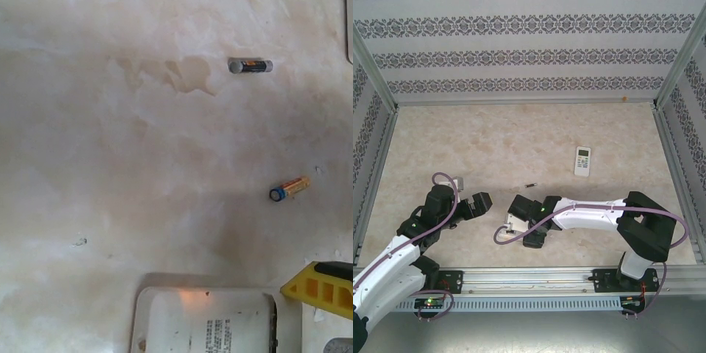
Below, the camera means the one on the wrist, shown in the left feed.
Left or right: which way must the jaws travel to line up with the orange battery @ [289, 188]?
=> Right for the orange battery @ [289, 188].
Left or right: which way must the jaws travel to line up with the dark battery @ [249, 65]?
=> Right for the dark battery @ [249, 65].
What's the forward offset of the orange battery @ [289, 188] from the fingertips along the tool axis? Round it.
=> 17 cm along the approach axis.
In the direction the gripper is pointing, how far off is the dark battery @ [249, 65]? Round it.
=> Something like 21 cm.
